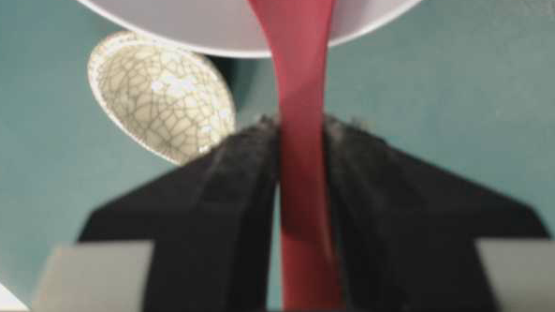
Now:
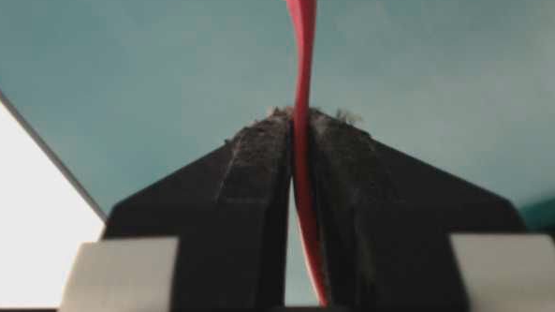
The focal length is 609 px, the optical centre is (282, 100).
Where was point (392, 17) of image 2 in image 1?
hidden
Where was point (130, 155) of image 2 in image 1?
[32, 214]
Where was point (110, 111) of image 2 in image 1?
[8, 181]
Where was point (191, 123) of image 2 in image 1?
[92, 199]
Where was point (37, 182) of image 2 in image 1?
out of view
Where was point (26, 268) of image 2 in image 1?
out of view
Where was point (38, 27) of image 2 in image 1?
out of view
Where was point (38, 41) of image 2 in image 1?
out of view
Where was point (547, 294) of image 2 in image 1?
on the gripper
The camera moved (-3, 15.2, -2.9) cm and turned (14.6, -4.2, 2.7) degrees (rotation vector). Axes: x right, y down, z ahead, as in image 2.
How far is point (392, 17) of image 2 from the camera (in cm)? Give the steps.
Match in image 1: hidden, so can't triangulate
Depth ~ 34.2 cm
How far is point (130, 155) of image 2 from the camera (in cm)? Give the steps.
Match in image 1: (32, 214)
Lens distortion: small
With the camera's turn undone = (32, 214) rotated by (-14.6, 4.2, -2.7) degrees = (73, 393)
Shift in y = 393 - 155 = 238 px
Pixels from centre = 393 - 100 = 293 px
Depth = (focal length * move down - pixels from centre * move ahead) / shift = (609 * 15.2 - 293 * (-2.9)) / 238 = (9256.8 - (-849.7)) / 238 = 10106.5 / 238 = 42.5 cm
